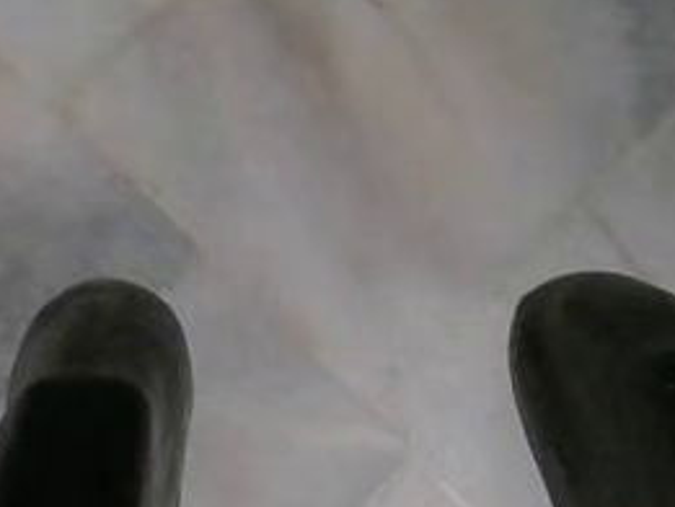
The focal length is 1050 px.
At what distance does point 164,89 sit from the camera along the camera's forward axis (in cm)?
67.6

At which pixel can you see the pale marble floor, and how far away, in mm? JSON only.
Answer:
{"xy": [223, 73], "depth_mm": 682}

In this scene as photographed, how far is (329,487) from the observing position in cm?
65.1

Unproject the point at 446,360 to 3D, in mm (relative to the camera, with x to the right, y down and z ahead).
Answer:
(68, 69, 672)

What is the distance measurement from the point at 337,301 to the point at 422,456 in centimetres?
11.1

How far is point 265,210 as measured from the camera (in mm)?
671

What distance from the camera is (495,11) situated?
710 mm

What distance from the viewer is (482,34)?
70.6 centimetres

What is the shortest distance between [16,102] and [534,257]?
1.144 ft

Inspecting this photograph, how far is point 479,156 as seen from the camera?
694 millimetres

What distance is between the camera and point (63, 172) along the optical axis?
659 millimetres

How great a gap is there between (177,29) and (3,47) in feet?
0.38

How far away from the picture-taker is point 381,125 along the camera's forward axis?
0.69 m

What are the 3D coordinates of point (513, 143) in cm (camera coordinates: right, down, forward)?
(11.2, -7.0, 69.8)

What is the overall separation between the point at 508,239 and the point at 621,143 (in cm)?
9.8
